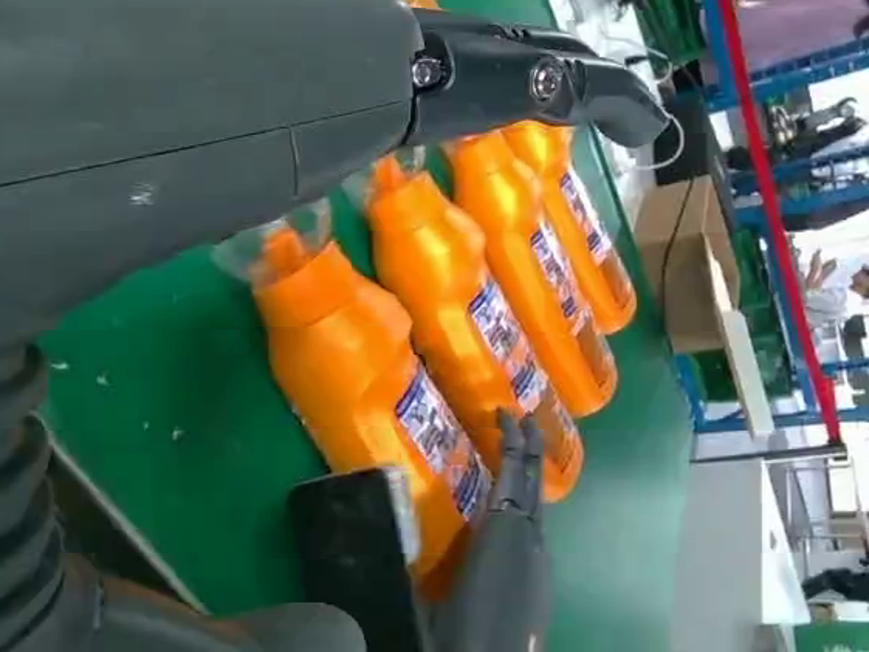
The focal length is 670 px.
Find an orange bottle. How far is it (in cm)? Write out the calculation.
Pixel: (375, 415)
Edge pixels: (305, 428), (418, 361)
Apparent size = √((418 − 305)² + (428 − 361)²) = 131 px
Real size ≈ 7.1 cm
Distance = focal length × real size / apparent size = 670 × 7.1 / 131 = 36.3 cm
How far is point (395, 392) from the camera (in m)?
0.364
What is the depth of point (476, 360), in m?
0.436
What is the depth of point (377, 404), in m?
0.354
